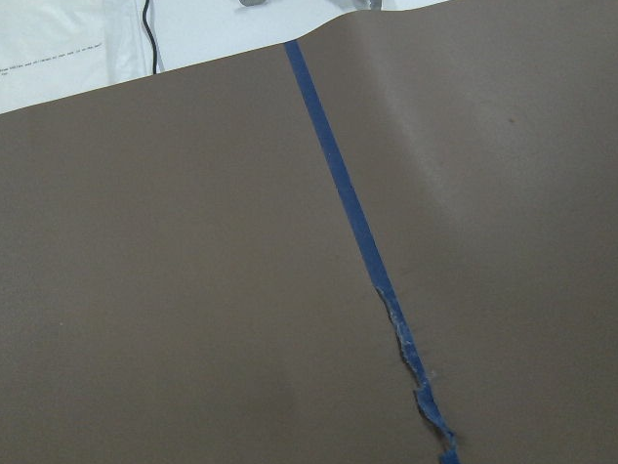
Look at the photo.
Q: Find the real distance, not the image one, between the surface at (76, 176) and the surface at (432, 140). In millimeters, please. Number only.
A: 238
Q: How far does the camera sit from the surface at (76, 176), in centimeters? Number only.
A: 30.3
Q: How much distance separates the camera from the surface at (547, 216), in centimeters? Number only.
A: 27.4
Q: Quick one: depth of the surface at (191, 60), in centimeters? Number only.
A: 47.5
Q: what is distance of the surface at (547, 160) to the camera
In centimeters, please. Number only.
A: 29.0
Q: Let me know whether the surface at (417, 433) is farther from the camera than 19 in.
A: No.
